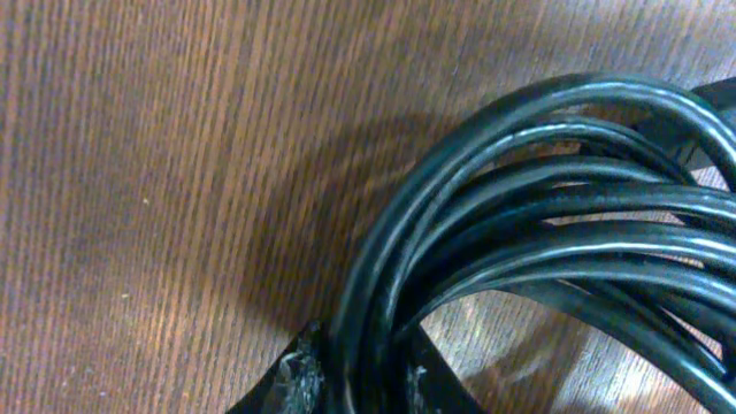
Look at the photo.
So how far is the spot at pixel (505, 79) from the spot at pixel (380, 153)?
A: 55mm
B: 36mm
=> B
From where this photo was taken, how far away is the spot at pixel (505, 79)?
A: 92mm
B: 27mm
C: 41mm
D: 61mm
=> A
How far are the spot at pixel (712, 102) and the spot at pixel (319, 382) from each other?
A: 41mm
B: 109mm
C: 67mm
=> B
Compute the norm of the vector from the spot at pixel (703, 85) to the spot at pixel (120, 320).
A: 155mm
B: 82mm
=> A
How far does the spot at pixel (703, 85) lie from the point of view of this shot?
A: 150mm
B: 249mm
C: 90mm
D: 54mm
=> C
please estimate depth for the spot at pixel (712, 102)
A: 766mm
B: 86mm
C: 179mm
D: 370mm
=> B
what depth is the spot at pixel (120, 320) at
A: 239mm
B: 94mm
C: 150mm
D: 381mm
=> B
